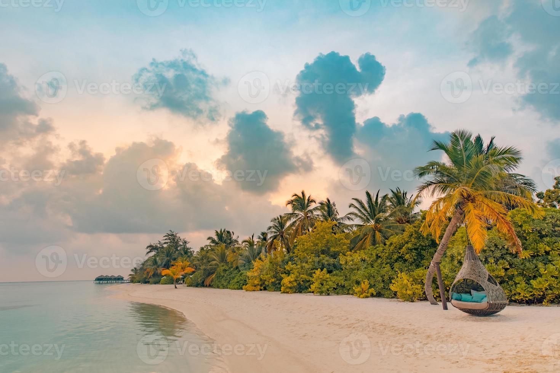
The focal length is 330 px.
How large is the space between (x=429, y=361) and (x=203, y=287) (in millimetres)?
42851

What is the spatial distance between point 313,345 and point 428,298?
7890mm

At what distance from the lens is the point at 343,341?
37.8ft

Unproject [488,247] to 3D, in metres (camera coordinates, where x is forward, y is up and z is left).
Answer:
(15.88, -2.95, -10.11)

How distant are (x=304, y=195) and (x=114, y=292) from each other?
40.5 metres

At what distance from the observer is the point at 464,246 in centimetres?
1702

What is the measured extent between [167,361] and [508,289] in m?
15.0

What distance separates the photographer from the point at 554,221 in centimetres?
1533

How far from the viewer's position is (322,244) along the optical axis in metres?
28.9

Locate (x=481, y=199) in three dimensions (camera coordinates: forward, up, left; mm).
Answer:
(13484, -525, -8305)

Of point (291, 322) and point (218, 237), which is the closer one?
point (291, 322)

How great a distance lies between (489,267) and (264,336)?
1084 centimetres

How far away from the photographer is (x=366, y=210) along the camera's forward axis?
34500 mm

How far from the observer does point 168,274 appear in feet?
206

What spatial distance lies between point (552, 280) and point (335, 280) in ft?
43.3

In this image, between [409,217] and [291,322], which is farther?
[409,217]

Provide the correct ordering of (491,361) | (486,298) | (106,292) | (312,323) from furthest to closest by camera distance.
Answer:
(106,292) > (312,323) > (486,298) > (491,361)

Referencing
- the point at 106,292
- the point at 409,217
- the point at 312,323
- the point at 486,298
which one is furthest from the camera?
the point at 106,292

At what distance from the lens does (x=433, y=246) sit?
2044 cm

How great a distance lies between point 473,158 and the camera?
45.3 feet

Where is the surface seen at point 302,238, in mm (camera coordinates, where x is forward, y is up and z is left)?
(30203, -4795, -2055)

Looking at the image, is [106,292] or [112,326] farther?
[106,292]

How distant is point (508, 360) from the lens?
771cm
